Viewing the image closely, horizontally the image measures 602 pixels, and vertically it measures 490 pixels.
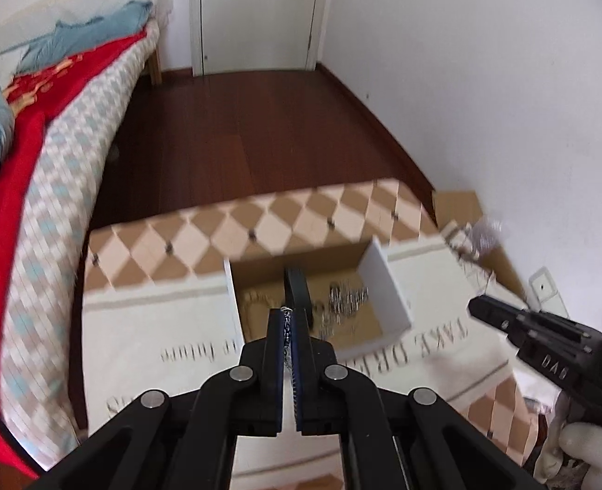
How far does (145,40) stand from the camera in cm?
97.1

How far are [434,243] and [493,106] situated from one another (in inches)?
27.51

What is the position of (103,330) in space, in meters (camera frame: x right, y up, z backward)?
(-0.250, -0.110, -0.288)

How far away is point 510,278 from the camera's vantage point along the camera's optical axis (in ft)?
2.515

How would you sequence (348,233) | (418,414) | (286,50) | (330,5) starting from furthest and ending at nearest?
(286,50), (330,5), (348,233), (418,414)

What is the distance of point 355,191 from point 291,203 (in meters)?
0.121

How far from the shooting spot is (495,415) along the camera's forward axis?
28.2 centimetres

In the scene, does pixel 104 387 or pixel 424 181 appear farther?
pixel 424 181

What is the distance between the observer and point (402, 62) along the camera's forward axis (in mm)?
1096

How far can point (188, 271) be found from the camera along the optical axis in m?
0.358

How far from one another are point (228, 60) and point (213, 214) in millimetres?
1875

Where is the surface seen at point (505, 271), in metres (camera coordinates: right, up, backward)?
(0.696, -0.093, -0.786)

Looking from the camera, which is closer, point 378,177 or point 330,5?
point 378,177

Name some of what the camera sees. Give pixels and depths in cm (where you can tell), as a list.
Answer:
- silver link chain (348, 298)
- black watch (297, 289): 30.9 cm
- bed (27, 135)
- silver bead chain (288, 326)
- open white cardboard box (394, 293): 30.9 cm
- table (153, 335): 30.0 cm

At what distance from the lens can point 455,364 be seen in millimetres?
327

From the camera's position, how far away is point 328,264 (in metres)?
0.359

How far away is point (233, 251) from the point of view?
0.386 m

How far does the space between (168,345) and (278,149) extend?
1122 mm
